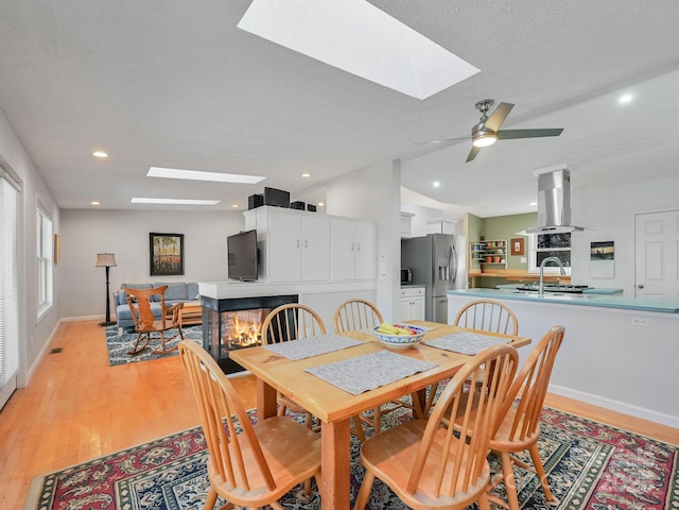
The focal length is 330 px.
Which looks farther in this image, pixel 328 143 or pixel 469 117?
pixel 328 143

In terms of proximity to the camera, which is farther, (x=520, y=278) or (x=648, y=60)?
(x=520, y=278)

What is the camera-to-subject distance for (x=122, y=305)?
19.5ft

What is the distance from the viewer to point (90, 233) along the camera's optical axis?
6871mm

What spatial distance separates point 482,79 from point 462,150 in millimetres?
1680

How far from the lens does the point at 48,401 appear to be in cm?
285

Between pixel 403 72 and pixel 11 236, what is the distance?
11.8ft

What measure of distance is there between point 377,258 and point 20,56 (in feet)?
11.8

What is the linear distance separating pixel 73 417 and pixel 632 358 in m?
4.32

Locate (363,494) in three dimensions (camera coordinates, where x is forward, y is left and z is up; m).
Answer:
(1.29, -0.09, -0.93)

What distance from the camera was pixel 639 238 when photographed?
16.5 feet

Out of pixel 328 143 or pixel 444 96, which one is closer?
pixel 444 96

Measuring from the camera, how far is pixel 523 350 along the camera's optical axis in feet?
10.5

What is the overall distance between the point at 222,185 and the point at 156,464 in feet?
13.4

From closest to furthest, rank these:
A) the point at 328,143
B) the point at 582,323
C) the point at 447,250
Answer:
the point at 582,323, the point at 328,143, the point at 447,250

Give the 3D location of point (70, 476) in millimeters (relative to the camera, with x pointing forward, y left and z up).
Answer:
(1837, 1490, -1225)

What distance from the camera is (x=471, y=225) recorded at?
8227 millimetres

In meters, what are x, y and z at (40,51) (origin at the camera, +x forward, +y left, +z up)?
(1.85, 1.66, 1.13)

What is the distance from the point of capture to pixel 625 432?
7.39 feet

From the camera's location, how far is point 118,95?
235cm

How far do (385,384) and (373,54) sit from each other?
2029mm

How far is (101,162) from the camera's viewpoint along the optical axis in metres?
3.82

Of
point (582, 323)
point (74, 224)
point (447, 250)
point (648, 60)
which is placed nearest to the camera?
point (648, 60)
